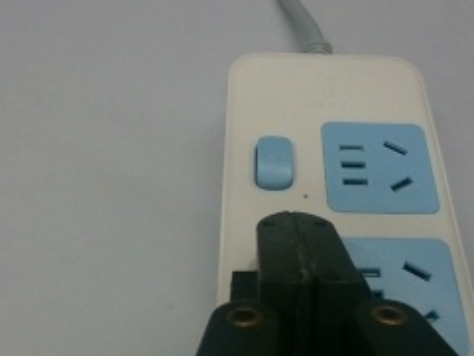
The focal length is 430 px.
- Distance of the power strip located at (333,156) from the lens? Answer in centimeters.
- Somewhere near 13.5 cm.
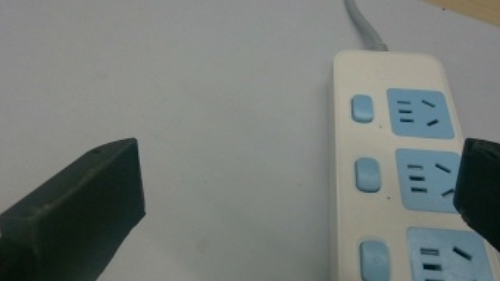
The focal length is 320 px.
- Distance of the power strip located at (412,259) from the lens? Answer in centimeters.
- Somewhere near 14.0 cm.
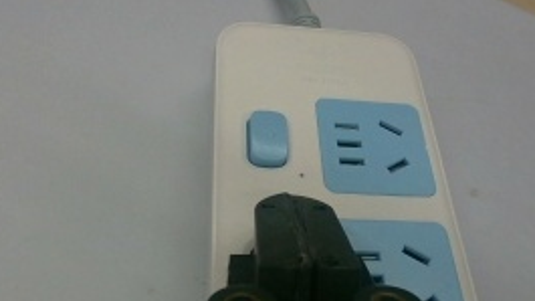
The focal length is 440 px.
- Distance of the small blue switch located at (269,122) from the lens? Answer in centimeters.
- Somewhere near 13.0 cm.
